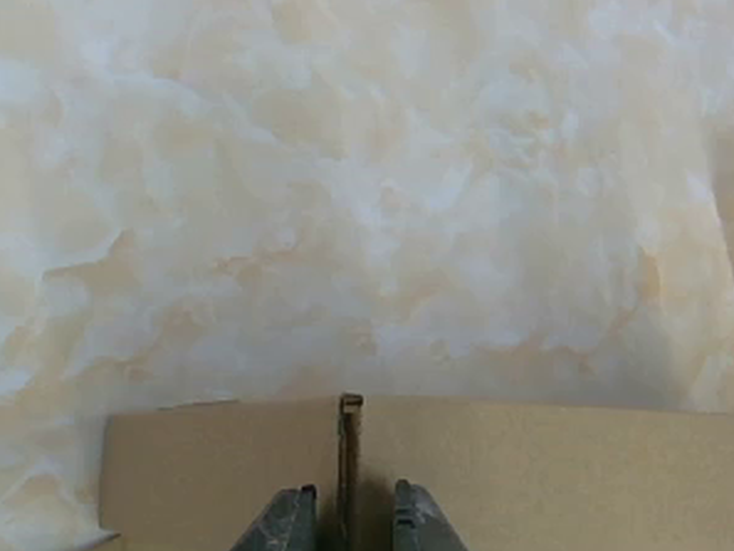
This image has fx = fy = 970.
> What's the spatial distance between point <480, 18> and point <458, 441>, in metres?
0.240
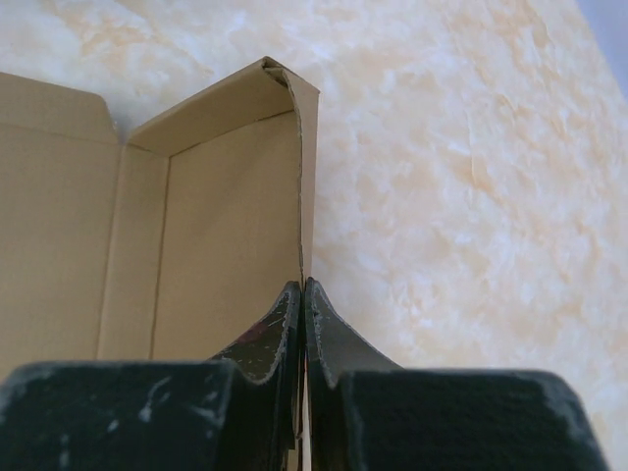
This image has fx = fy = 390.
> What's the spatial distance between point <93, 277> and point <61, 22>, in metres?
0.184
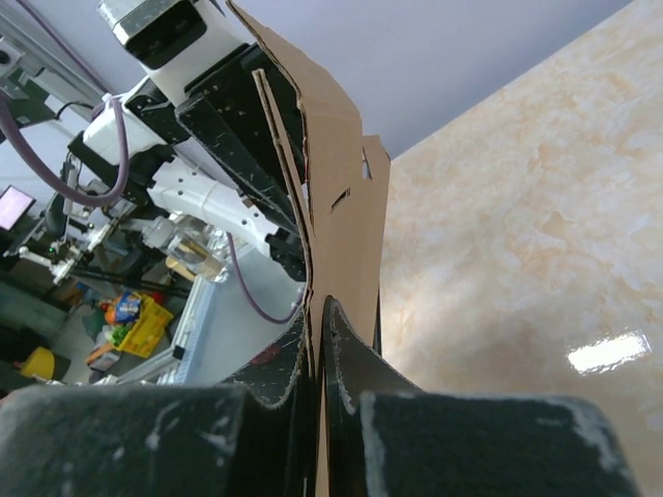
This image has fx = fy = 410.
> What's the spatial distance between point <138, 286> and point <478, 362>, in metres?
3.151
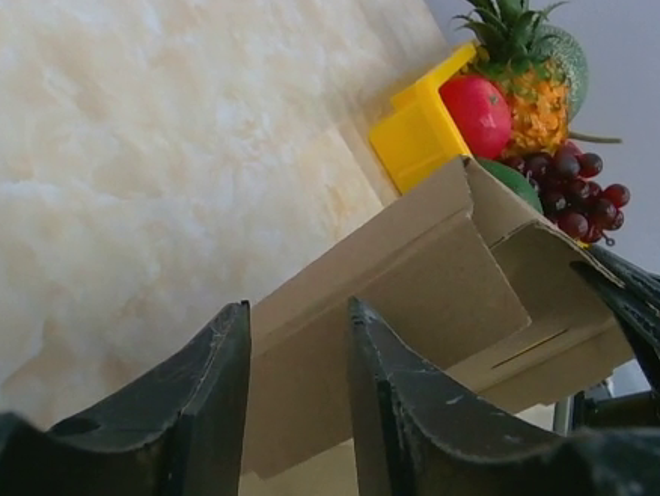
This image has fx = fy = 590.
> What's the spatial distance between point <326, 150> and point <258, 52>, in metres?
0.073
